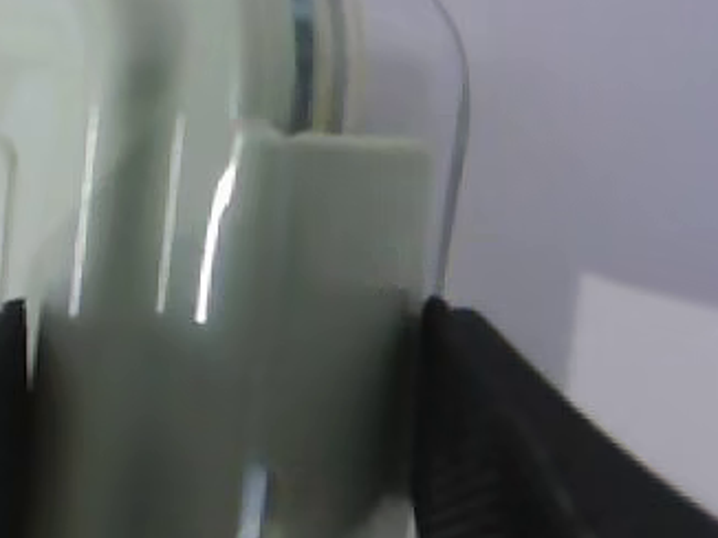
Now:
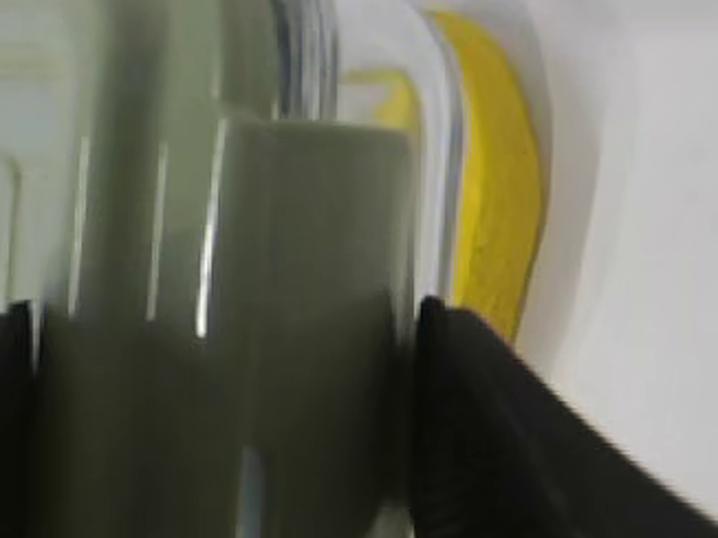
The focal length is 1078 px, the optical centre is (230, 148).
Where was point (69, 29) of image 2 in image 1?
moved
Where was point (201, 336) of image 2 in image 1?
moved
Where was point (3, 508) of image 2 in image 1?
on the gripper
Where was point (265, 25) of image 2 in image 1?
moved
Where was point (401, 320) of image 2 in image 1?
on the gripper
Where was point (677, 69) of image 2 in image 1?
out of view
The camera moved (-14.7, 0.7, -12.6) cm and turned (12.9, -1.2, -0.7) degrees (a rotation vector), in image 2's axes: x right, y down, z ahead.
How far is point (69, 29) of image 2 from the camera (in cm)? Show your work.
Match in image 1: it moved, so can't triangulate
Depth ~ 12.2 cm
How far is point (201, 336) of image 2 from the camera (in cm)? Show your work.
Match in image 1: it moved, so can't triangulate
Depth ~ 10.9 cm
